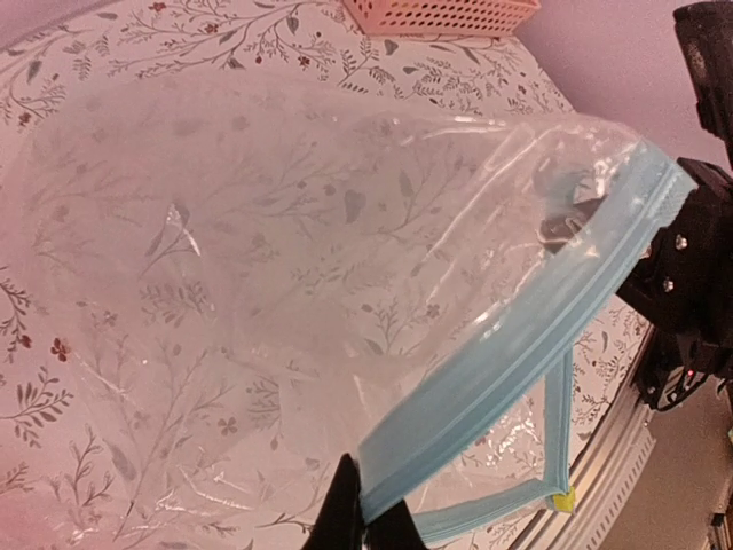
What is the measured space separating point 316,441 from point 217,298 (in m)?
0.129

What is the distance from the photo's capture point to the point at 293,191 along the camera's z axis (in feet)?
1.040

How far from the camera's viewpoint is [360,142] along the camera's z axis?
1.166 ft

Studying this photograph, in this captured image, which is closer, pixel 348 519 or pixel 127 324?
pixel 348 519

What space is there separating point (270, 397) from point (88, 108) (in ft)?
0.964

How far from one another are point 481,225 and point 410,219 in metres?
0.080

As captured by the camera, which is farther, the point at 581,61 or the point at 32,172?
the point at 581,61

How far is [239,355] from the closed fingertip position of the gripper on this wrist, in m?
0.195

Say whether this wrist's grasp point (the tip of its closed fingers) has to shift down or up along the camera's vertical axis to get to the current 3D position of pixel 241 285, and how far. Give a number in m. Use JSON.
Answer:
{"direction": "up", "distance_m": 0.040}

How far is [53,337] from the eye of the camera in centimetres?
21.8

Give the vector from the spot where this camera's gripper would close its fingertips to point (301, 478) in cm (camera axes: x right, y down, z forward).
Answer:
(-4.5, 10.2, 16.4)

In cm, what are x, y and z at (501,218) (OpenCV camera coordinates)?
(14.2, -5.3, 38.4)

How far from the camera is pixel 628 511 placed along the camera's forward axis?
0.362m

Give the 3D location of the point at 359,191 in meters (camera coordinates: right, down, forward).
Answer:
(-0.003, -0.069, 0.340)

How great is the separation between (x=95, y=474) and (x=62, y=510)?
0.044 m

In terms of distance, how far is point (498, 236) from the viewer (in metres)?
0.379

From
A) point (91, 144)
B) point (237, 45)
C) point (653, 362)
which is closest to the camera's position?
point (91, 144)

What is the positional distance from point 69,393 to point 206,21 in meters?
0.373

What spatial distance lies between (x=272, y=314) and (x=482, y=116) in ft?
1.107

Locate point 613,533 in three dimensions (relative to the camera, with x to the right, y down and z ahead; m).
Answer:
(0.317, 0.333, 0.345)

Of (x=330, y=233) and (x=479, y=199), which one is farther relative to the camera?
(x=479, y=199)

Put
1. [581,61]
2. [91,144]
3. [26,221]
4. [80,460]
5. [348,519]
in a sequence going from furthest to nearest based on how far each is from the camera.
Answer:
[581,61]
[91,144]
[26,221]
[80,460]
[348,519]

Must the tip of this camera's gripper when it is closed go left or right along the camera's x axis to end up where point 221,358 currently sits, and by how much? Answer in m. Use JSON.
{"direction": "left", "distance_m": 0.101}

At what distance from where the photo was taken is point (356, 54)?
38.8cm

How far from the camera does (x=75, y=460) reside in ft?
0.659

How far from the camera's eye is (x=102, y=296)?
0.789 ft

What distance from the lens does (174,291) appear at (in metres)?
0.262
